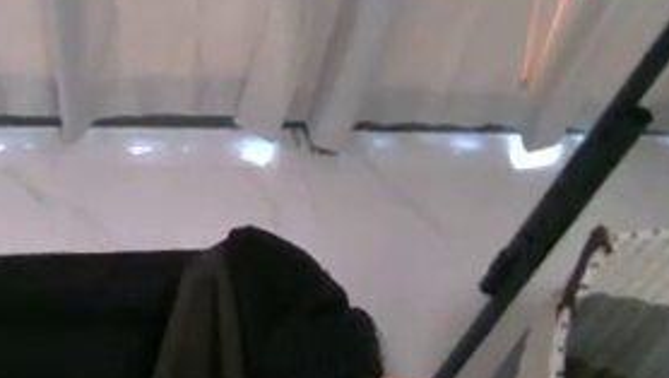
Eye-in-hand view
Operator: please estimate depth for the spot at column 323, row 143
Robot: It's roughly 173.3 cm from the lens.
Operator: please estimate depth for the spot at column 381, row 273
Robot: It's roughly 157.1 cm from the lens.
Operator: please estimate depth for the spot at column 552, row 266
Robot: It's roughly 168.8 cm from the lens.
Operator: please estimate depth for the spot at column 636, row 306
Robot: It's roughly 126.6 cm from the lens.
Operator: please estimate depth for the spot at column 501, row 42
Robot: It's roughly 175.6 cm from the lens.
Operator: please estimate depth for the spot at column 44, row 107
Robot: It's roughly 156.0 cm from the lens.
